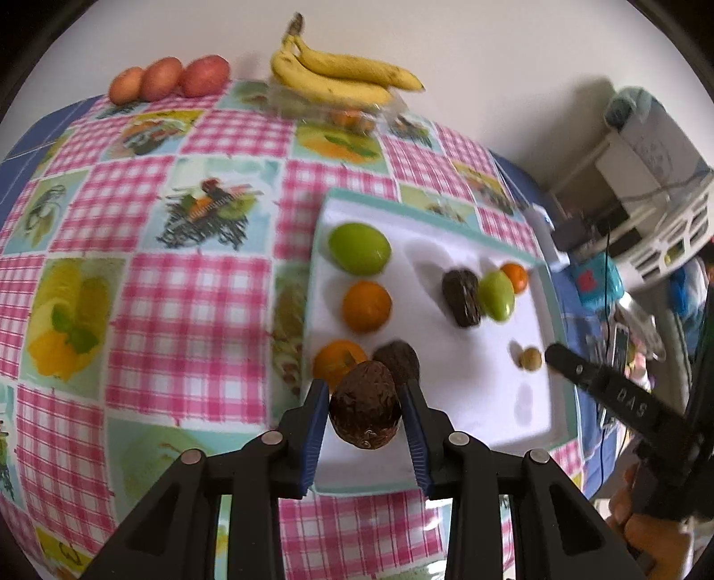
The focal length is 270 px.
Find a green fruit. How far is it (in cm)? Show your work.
Location: (360, 248)
Opposite edges: (331, 232), (385, 264)
Size in pixels = sqrt((385 - 331)**2 + (264 - 232)**2) = 63 px
Physical size ~ 4.8 cm
Depth = focal length * physical size / size in pixels = 270 * 4.8 / 63 = 20.6 cm
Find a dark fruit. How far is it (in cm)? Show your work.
Location: (459, 284)
Opposite edges: (459, 269), (463, 327)
Size in pixels = sqrt((463 - 459)**2 + (327 - 269)**2) = 58 px
Physical size ~ 5.1 cm
Depth = focal length * physical size / size in pixels = 270 * 5.1 / 58 = 23.7 cm
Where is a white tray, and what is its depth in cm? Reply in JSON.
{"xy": [514, 409], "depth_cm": 23.2}
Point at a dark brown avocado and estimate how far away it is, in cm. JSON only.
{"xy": [365, 412], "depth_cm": 10.9}
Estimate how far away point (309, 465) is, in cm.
7.1
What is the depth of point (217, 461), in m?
0.07
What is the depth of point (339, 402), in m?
0.11
